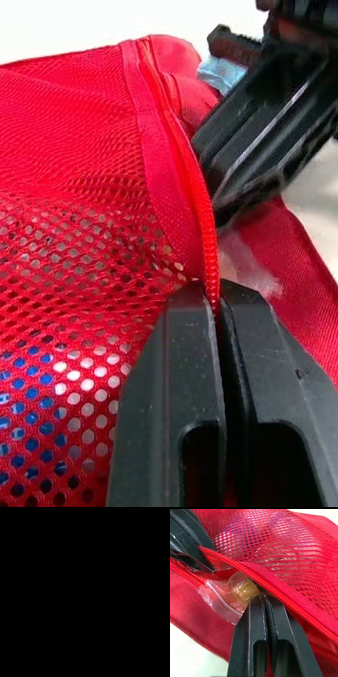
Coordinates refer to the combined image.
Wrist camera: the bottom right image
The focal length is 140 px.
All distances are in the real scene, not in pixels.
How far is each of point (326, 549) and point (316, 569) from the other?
0.096ft

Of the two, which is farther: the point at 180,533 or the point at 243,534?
the point at 243,534

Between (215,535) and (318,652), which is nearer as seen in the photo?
(318,652)

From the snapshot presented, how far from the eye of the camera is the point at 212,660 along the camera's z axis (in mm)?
95

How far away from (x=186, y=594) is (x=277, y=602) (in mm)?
75

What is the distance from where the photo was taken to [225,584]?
0.343 feet

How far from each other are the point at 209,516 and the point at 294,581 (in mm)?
101

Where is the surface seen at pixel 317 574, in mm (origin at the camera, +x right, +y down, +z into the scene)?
(50, -14, 109)

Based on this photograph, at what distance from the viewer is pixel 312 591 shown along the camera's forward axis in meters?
0.10

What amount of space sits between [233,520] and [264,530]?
3.1cm

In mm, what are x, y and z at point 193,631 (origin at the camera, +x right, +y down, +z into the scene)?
(-45, 29, 100)

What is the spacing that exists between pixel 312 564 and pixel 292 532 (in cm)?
3.5

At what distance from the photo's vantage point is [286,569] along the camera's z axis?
0.10m

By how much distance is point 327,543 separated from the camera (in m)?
0.13

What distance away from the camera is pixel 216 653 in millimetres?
96

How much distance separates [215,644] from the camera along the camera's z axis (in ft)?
0.32

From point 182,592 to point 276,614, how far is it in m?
0.08

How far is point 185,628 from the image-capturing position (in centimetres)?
10.0

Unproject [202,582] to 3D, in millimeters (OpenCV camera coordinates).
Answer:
(-42, -9, 109)

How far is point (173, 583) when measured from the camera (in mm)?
111

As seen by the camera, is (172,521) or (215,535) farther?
(215,535)
